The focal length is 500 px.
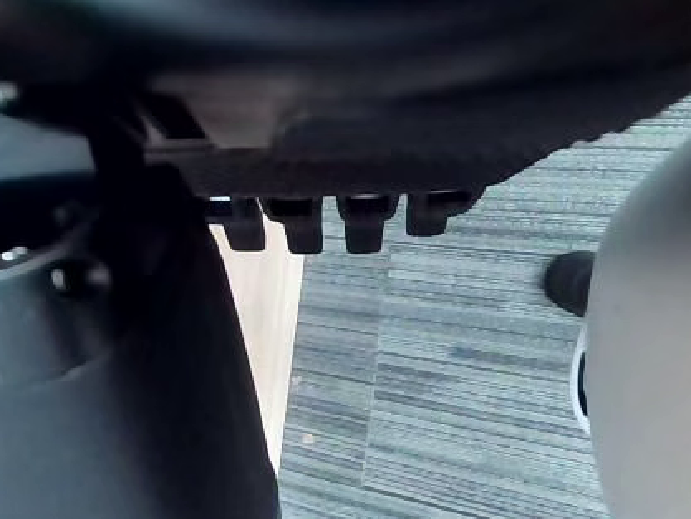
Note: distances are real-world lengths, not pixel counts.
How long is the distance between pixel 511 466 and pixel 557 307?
190mm

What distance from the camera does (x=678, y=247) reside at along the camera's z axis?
0.165 m

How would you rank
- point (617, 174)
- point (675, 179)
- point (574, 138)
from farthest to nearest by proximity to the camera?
point (617, 174), point (675, 179), point (574, 138)

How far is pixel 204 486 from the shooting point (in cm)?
5.9

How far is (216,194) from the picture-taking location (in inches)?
3.07

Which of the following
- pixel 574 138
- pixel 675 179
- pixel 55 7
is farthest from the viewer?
pixel 675 179

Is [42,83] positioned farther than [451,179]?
No

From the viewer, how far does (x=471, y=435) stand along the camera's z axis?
0.581m

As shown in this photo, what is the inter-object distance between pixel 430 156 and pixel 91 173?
0.135 ft

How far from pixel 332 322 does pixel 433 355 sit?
0.445ft

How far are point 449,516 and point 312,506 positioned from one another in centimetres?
17.9

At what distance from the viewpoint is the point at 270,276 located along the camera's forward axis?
2.052ft

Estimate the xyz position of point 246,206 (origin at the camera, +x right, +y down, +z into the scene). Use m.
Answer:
(-0.021, -0.011, 0.104)

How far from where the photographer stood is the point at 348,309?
2.097 ft

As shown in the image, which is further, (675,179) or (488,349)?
(488,349)

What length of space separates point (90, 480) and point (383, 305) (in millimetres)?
582

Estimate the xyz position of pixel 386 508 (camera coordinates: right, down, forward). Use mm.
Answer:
(53, 314, 605)

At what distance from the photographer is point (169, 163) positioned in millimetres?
63

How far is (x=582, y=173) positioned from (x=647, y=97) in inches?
22.13

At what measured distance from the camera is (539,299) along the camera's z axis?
0.569 meters

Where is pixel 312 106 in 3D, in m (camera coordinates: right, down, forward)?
(-0.003, -0.016, 0.054)

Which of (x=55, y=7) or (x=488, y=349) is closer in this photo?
(x=55, y=7)

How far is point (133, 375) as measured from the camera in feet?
0.166
